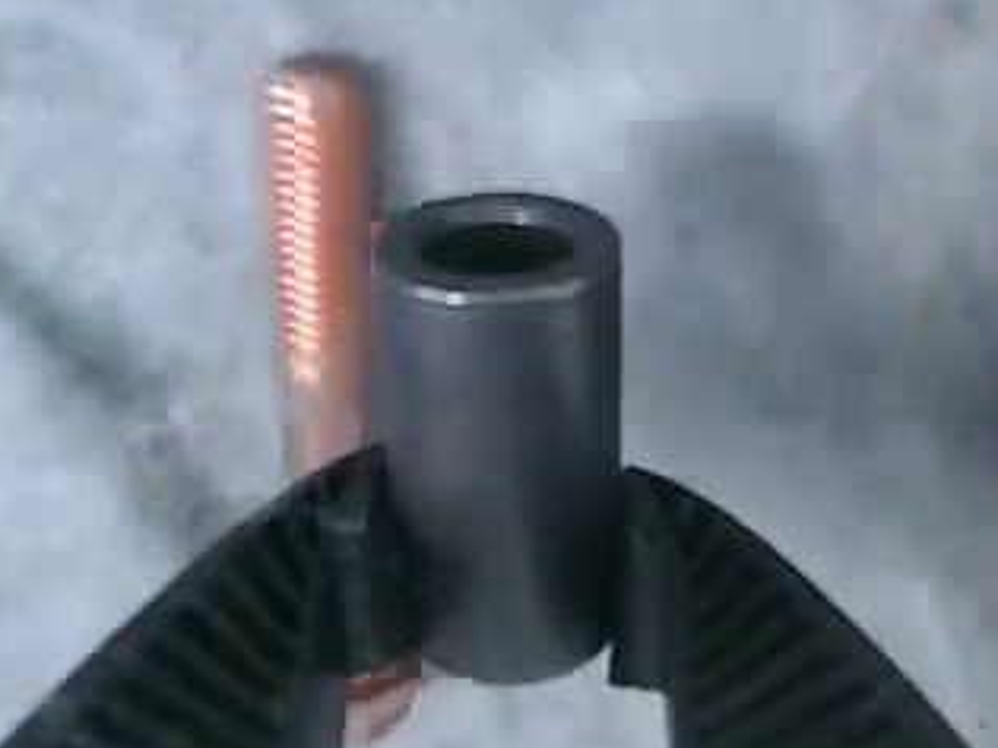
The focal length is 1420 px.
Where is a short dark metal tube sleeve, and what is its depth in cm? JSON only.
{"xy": [499, 286], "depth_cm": 10.1}
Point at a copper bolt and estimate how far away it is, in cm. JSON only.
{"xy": [315, 99], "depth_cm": 13.4}
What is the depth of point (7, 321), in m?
0.150
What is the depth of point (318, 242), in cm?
14.0
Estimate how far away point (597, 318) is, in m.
0.105
